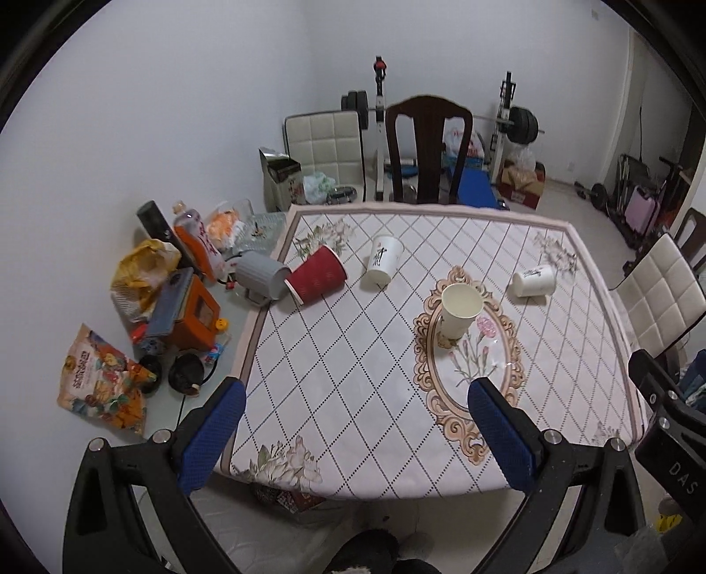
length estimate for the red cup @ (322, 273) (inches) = 4.5
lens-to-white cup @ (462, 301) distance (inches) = 17.1
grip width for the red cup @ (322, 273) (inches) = 3.0
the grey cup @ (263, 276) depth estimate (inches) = 20.4
